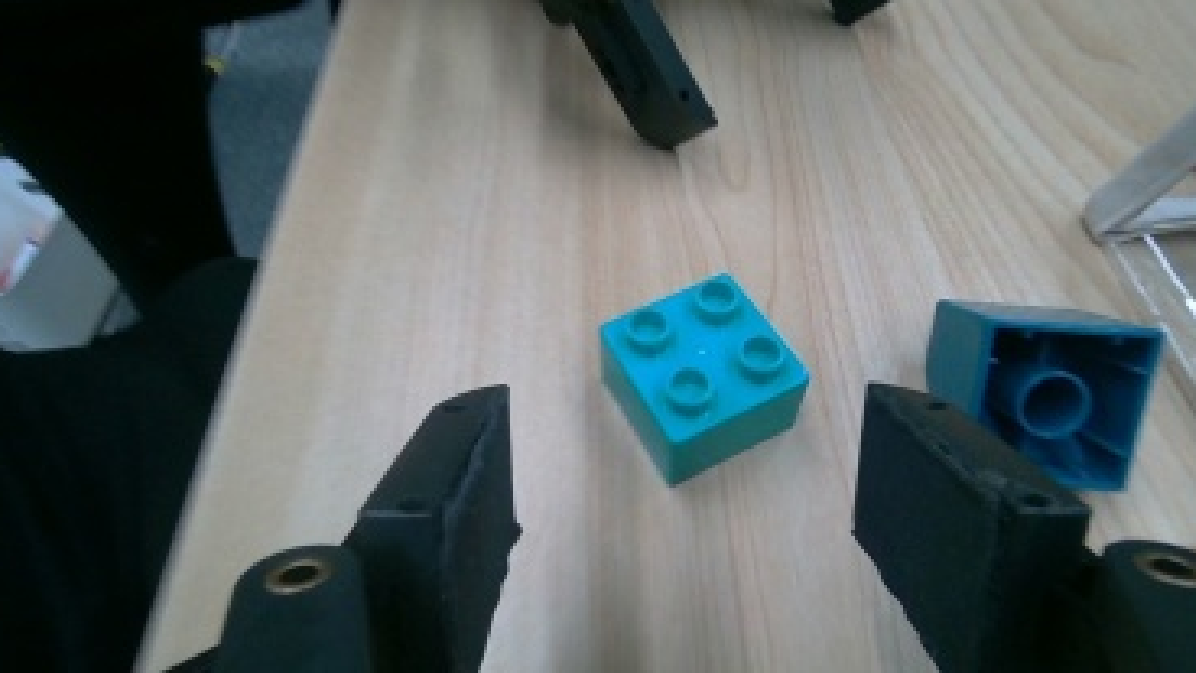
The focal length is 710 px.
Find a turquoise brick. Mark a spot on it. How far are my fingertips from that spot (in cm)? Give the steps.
Where the fingertips would meet: pixel (682, 429), depth ≈ 11.2 cm
Turquoise brick: pixel (706, 378), depth ≈ 13.5 cm
Forward = object depth − fingertip depth = 13.5 − 11.2 = 2.3 cm
Right of the fingertips ≈ 0.7 cm
Down from the fingertips ≈ -0.8 cm
Total distance = √(forward² + right² + down²) = √(2.3² + 0.7² + (-0.8)²) = 2.5 cm
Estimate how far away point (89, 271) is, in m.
0.769
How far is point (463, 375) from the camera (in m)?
0.163
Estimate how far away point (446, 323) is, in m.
0.171
